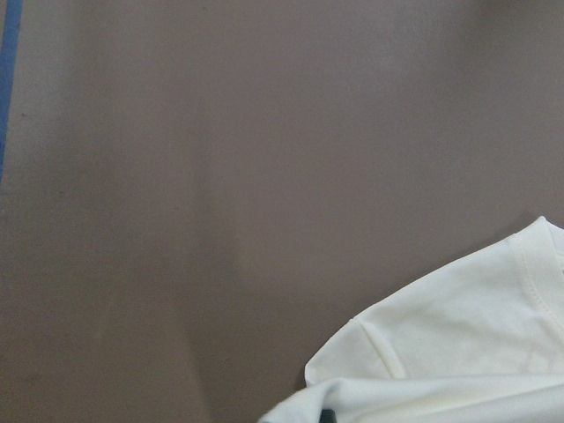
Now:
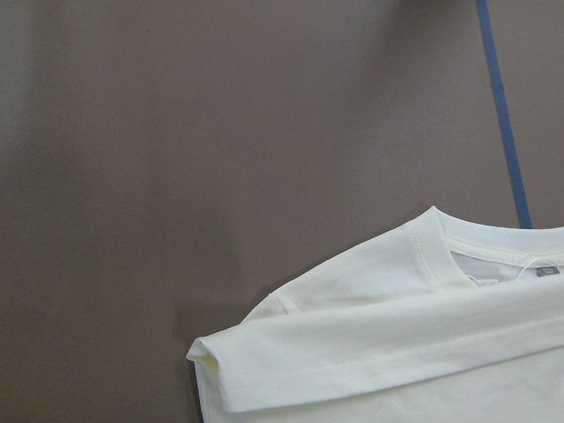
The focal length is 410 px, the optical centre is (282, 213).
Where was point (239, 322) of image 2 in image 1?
[314, 353]
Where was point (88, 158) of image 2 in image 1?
[138, 155]
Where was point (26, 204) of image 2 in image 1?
[68, 208]
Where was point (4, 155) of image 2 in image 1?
[42, 151]
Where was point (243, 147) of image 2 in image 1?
[316, 144]
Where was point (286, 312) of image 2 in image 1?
[373, 345]
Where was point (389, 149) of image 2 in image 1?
[486, 147]
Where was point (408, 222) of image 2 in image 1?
[512, 235]
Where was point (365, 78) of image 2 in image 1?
[456, 63]
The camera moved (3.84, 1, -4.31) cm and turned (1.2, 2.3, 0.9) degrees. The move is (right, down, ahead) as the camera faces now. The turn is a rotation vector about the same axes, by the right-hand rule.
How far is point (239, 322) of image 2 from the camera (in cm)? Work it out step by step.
Match in image 1: (314, 353)
Lens distortion: small
Without the rotation = (314, 353) rotated by (-1.2, -2.3, -0.9) degrees = (300, 362)
Shift in x = 300 − 239 = 61 px
Pixels from centre = 300 − 282 = 18 px
Depth = (focal length × move right − pixels from centre × move ahead) / shift = (410 × 3.84 − 18 × (-4.31)) / 61 = (1574.4 − (-77.58)) / 61 = 1651.98 / 61 = 27.1 cm
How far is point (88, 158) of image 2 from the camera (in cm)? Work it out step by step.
Match in image 1: (138, 155)
Lens distortion: small
Without the rotation = (138, 155) rotated by (-1.2, -2.3, -0.9) degrees = (119, 165)
Shift in x = 119 − 88 = 31 px
Pixels from centre = 119 − 282 = -163 px
Depth = (focal length × move right − pixels from centre × move ahead) / shift = (410 × 3.84 − (-163) × (-4.31)) / 31 = (1574.4 − 702.53) / 31 = 871.87 / 31 = 28.1 cm
